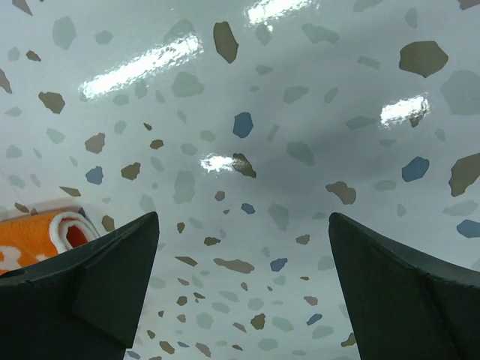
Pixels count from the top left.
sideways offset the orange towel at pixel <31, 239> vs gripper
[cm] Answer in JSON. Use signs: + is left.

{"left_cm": 16}

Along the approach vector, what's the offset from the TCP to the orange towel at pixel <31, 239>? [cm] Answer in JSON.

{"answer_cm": 3}

